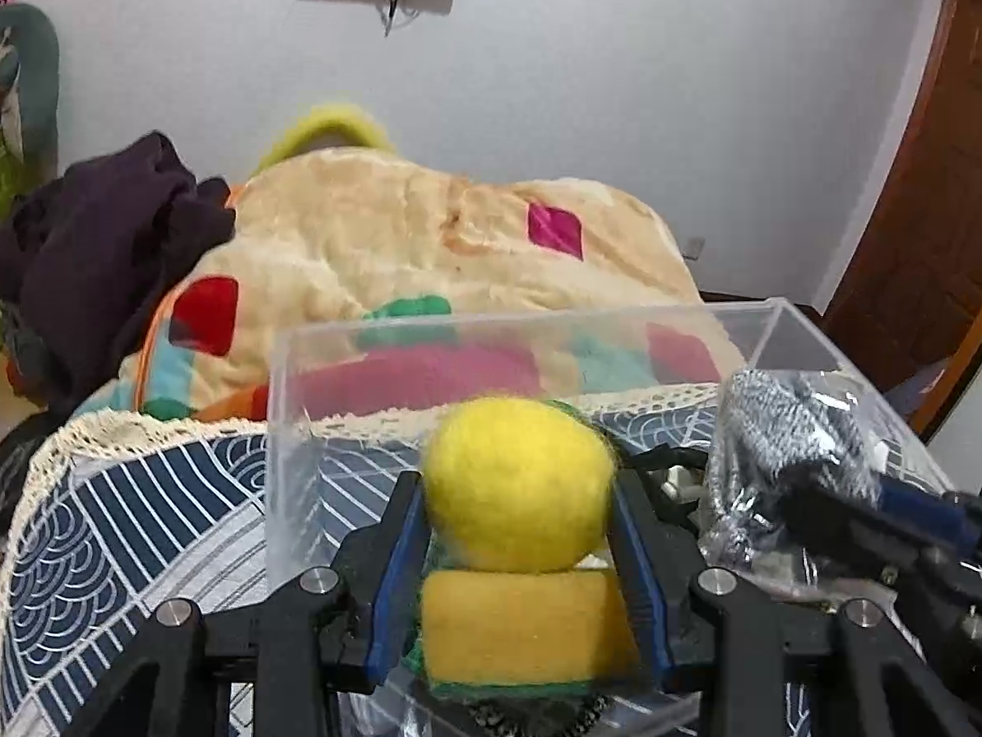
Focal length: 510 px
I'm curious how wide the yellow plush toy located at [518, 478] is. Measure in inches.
About 1.6 in, judging by the image.
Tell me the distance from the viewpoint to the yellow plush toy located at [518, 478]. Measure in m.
I'd say 0.101 m.
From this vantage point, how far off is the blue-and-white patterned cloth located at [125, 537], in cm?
Approximately 16.2 cm.
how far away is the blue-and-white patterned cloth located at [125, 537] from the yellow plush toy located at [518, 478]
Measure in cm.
roughly 19.3 cm
